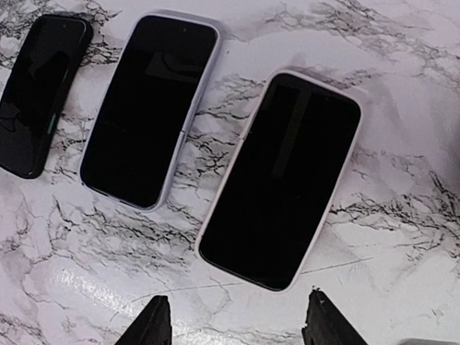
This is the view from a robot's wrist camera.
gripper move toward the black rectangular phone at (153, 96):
61mm left; 23mm up; 162mm forward.
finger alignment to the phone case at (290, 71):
40mm right; 41mm up.
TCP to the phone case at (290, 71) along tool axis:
164mm.
